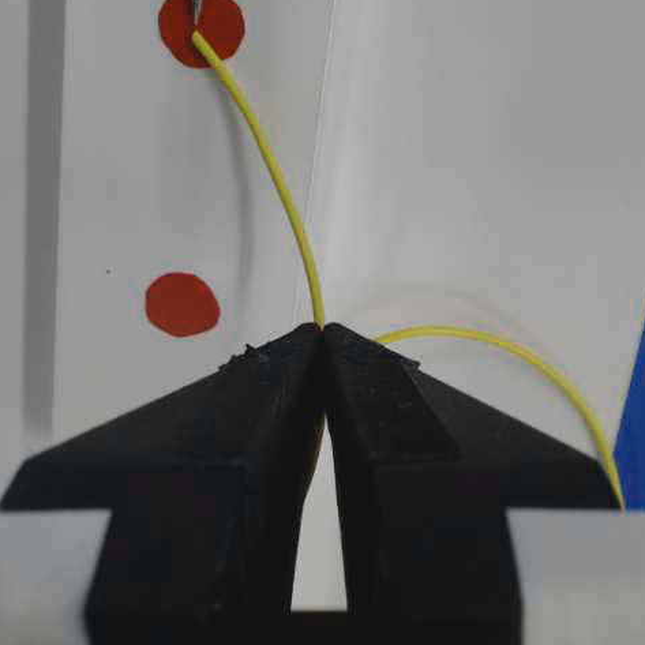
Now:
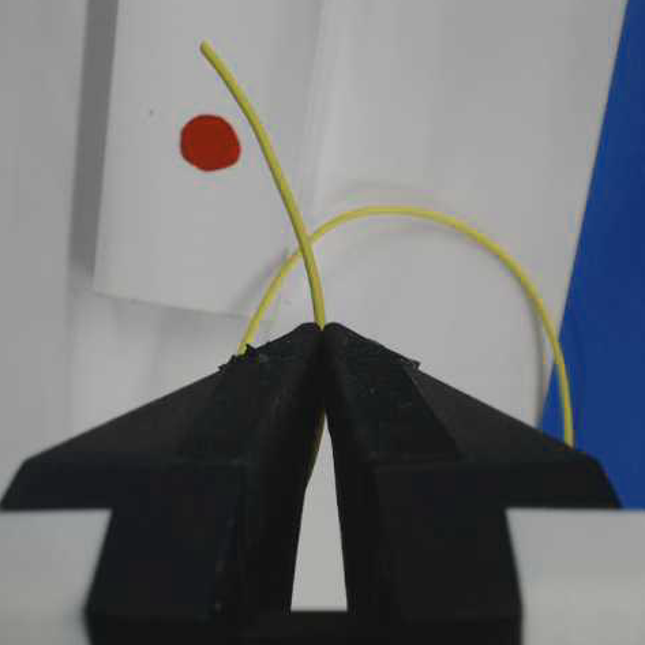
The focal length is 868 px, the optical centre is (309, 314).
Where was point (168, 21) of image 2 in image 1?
[119, 162]
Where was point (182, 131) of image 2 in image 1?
[147, 292]
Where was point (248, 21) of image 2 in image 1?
[221, 157]
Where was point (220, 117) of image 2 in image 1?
[193, 275]
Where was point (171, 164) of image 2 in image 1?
[136, 330]
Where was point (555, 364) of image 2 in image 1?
hidden
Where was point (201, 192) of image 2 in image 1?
[175, 361]
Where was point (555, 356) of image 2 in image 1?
hidden
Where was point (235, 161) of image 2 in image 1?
[213, 325]
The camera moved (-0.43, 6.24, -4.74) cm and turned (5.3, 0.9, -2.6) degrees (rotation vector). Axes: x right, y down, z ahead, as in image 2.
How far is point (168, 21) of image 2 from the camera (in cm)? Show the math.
Same point in image 1: (119, 162)
Lens distortion: small
With the camera's turn undone = (119, 162) rotated by (-5.3, -0.9, 2.6) degrees = (112, 235)
Parallax in y = 235 - 21 = 214 px
Pixels from centre = 235 - 314 = -79 px
Depth = (focal length × move down - pixels from centre × move ahead) / parallax = (868 × 6.24 - (-79) × (-4.74)) / 214 = (5416.32 - 374.46) / 214 = 5041.86 / 214 = 23.6 cm
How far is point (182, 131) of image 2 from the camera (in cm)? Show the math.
Same point in image 1: (147, 292)
Lens distortion: small
With the camera's turn undone = (147, 292) rotated by (-5.3, -0.9, 2.6) degrees = (132, 365)
Parallax in y = 365 - 131 = 234 px
Pixels from centre = 365 - 314 = 51 px
Depth = (focal length × move down - pixels from centre × move ahead) / parallax = (868 × 6.24 - 51 × (-4.74)) / 234 = (5416.32 - (-241.74)) / 234 = 5658.06 / 234 = 24.2 cm
